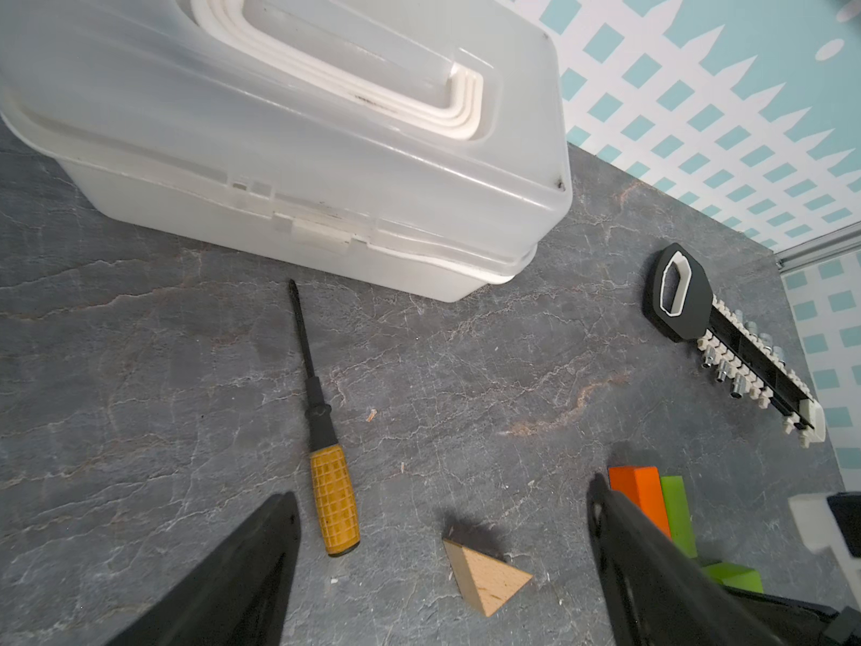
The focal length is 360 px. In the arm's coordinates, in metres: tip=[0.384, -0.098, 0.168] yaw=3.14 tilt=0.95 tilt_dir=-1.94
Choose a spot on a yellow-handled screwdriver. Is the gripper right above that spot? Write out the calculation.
Yellow-handled screwdriver: at (336, 503)
Going straight down, the gripper lands at: (333, 495)
Error right in the image ≈ 0.002 m
Error up in the image ≈ -0.004 m
Image right, in the arm's axes = (cos(yaw), sin(yaw)) = (cos(3.14), sin(3.14)) = (-1.000, 0.002)
Image up, in the arm's axes = (-sin(yaw), cos(yaw)) = (-0.002, -1.000)
Move = error right · image right + error up · image up = 0.002 · (-1.000, 0.002) + (-0.004) · (-0.002, -1.000) = (-0.002, 0.004) m
Goal = tip + move = (0.384, -0.098) + (-0.002, 0.004) = (0.382, -0.094) m
Distance to move = √((-0.002)² + 0.004²) = 0.004 m
Lined up (within 0.02 m)? 0.004 < 0.02, so yes
